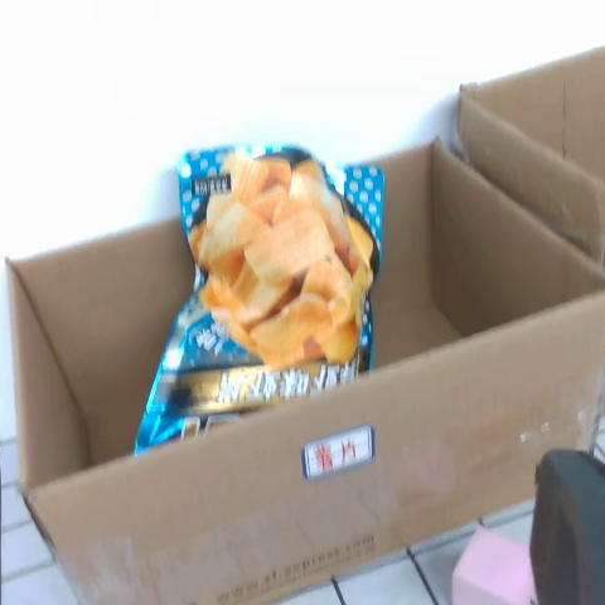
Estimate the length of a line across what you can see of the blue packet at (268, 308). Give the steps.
Physical span: about 12.2 cm
Endpoints: (190, 296), (372, 324)
Span in the image = sqrt((372 - 190)^2 + (324 - 296)^2) = 184 px
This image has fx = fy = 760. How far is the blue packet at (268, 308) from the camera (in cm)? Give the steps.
Distance from the camera = focal length * physical span / span in the image = 760 * 12.2 / 184 = 50.4 cm
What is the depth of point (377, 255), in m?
0.519
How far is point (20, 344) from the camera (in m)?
0.411
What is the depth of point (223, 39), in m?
0.469
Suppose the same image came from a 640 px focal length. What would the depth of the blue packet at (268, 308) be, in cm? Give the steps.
Distance from the camera = focal length * physical span / span in the image = 640 * 12.2 / 184 = 42.4 cm
